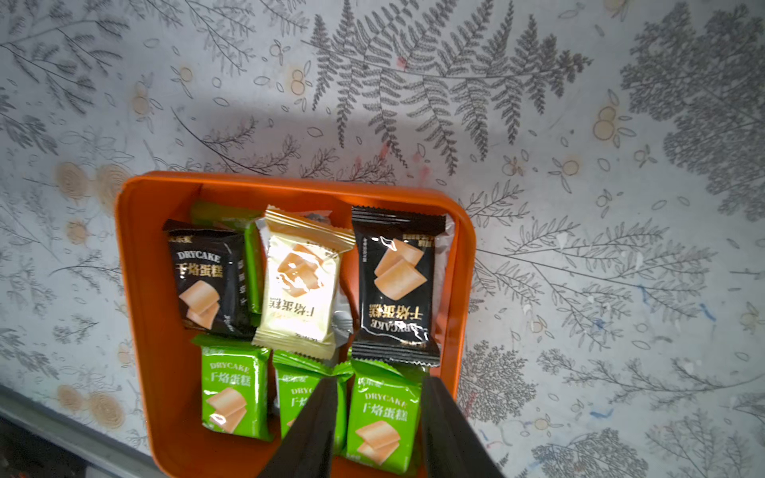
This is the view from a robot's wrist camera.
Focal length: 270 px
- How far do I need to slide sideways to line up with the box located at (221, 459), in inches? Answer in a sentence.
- Relative to the jaws, the side-to-side position of the box located at (221, 459) is 4.2 in to the left.
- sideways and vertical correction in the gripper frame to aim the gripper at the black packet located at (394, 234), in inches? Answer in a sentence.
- The sideways and vertical offset from the gripper's axis to the black packet located at (394, 234) is 0.3 in to the right and 1.0 in up.
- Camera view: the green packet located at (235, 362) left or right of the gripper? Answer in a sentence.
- To center on the green packet located at (235, 362), the arm must translate left.
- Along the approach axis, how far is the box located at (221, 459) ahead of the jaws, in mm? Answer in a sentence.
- Counting only the direction the gripper points, the box located at (221, 459) is ahead of the jaw tips by 36 mm.
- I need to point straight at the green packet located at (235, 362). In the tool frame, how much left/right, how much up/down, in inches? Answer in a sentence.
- To center the green packet located at (235, 362) on the tool axis, the gripper moves 3.8 in to the left and 2.3 in down.
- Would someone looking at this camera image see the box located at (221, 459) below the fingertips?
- Yes.
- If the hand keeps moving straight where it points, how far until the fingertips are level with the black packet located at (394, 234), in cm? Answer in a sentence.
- The axial distance from the jaws to the black packet located at (394, 234) is 7.0 cm.
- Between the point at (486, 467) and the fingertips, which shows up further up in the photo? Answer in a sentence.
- In the photo, the fingertips appear further up.
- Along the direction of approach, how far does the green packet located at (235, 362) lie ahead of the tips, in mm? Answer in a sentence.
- For the fingertips to be even with the green packet located at (235, 362), the arm must advance 61 mm.
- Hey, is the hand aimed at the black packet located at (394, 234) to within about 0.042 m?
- Yes
